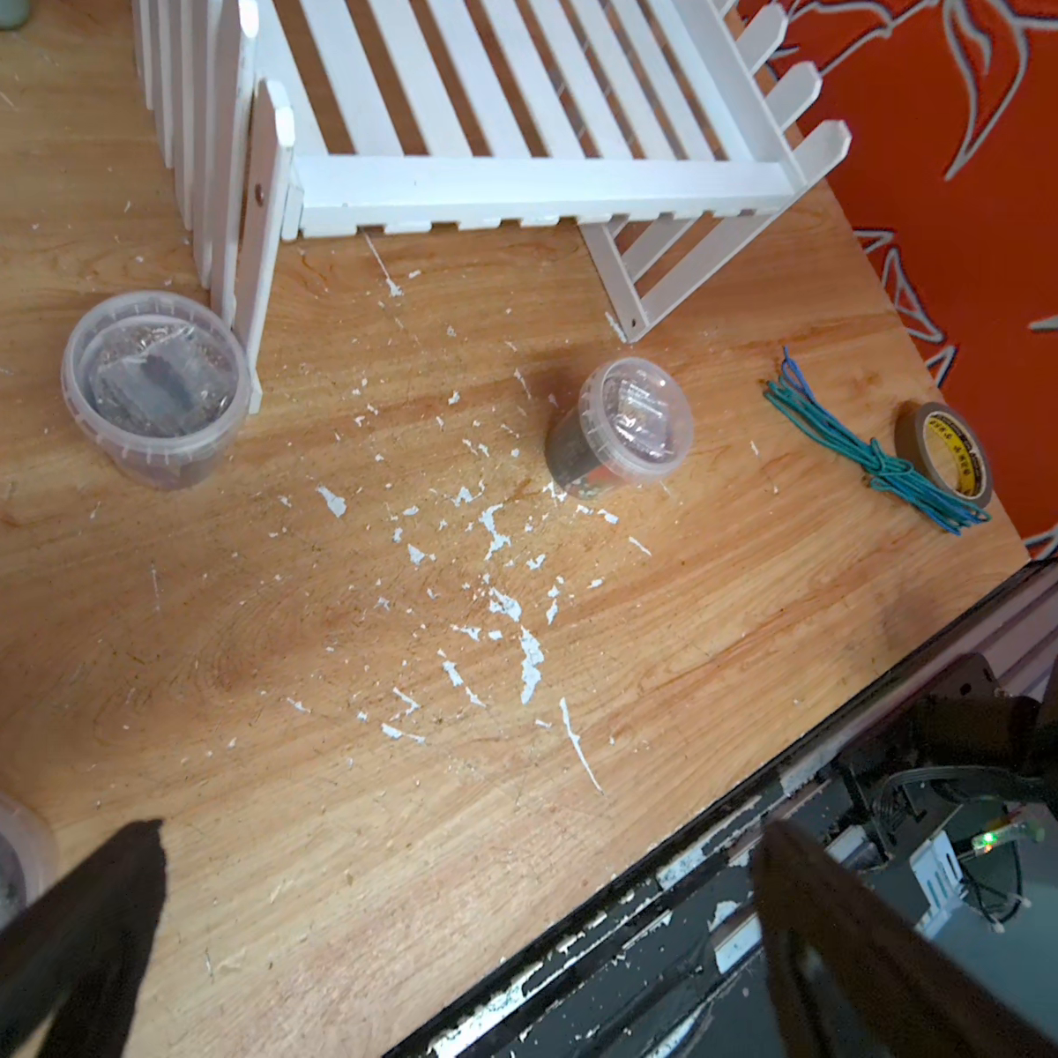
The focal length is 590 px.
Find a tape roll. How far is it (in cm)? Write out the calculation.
Position in the image: (939, 446)
Opposite edges: (902, 413), (992, 488)
Apparent size = √((992 - 902)² + (488 - 413)²) = 117 px
Physical size ≈ 11.0 cm
Depth = focal length × physical size / apparent size = 590 × 11.0 / 117 = 55.5 cm
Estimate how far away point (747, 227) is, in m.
0.353
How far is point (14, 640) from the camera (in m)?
0.249
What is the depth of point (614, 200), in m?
0.261
